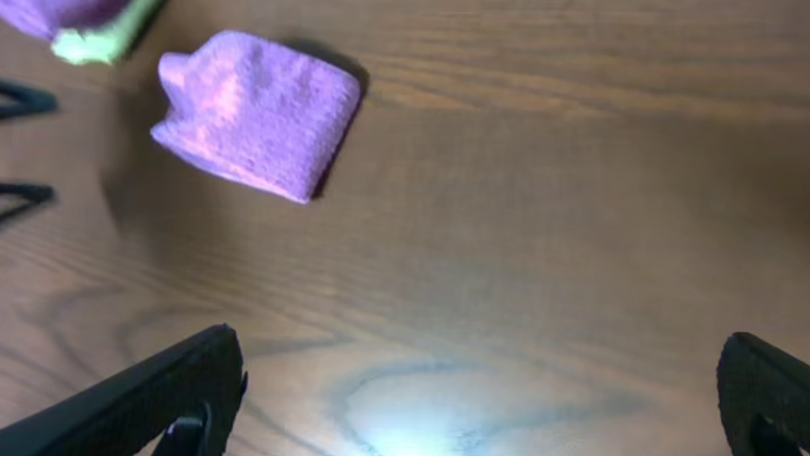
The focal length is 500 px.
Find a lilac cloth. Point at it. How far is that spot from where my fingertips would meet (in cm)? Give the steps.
Where the fingertips would meet: at (475, 370), depth ≈ 9.5 cm
Lilac cloth: at (264, 103), depth ≈ 37.6 cm
Ahead = object depth - fingertip depth = 37.6 - 9.5 = 28.1 cm
Right of the fingertips ≈ -16.1 cm
Down from the fingertips ≈ -9.9 cm
Distance = √(ahead² + right² + down²) = √(28.1² + (-16.1)² + (-9.9)²) = 33.9 cm
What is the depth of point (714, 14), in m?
0.350
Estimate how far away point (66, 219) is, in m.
0.457
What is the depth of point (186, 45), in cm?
48.9
